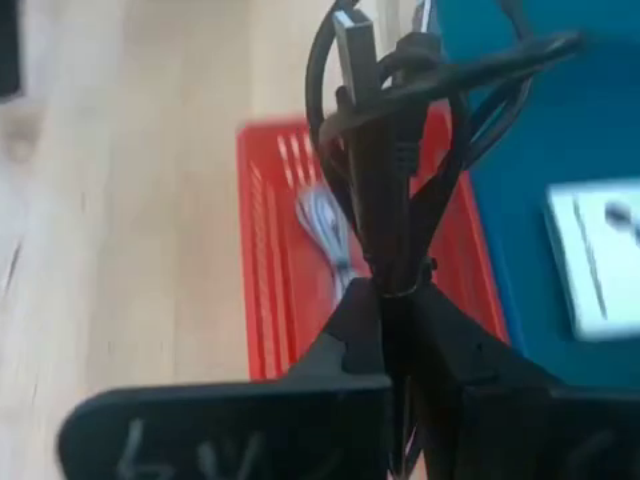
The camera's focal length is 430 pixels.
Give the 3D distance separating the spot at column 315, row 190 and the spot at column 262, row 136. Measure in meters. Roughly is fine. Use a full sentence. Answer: From the spot at column 315, row 190 to the spot at column 262, row 136 it is 0.05 m.
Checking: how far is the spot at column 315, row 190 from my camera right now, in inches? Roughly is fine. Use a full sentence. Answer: Relative to the camera, the spot at column 315, row 190 sits at a depth of 10 in.
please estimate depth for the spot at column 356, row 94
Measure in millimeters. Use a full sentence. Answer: The z-distance from the camera to the spot at column 356, row 94 is 82 mm.
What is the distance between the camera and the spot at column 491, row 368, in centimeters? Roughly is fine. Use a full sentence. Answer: The distance from the camera to the spot at column 491, row 368 is 6 cm.
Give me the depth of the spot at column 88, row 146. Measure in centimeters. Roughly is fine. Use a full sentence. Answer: The depth of the spot at column 88, row 146 is 30 cm.
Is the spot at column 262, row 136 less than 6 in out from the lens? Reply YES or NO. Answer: NO
